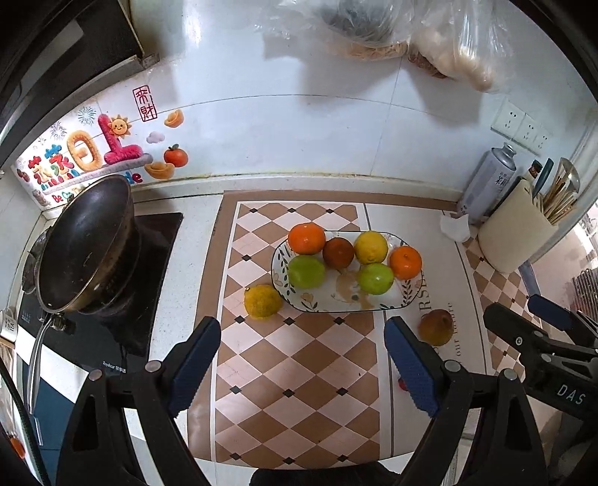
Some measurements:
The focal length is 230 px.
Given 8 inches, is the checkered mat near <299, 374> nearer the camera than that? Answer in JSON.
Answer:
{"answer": false}
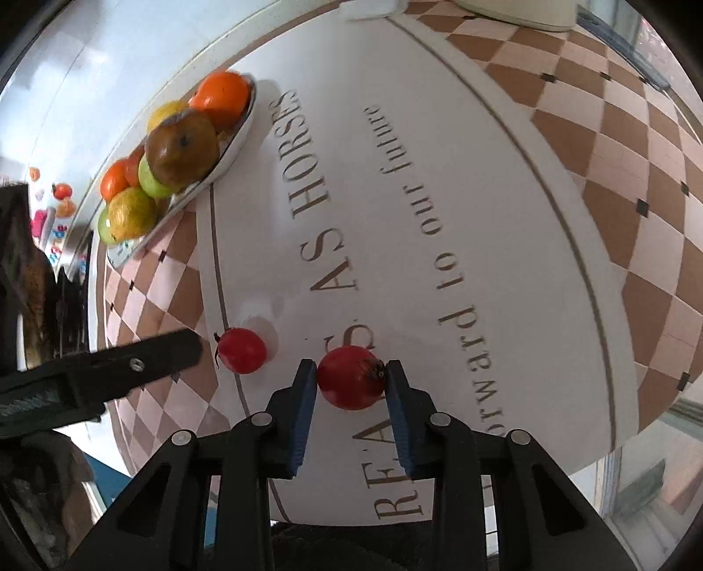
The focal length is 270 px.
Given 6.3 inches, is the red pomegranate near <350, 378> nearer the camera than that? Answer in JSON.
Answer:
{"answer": true}
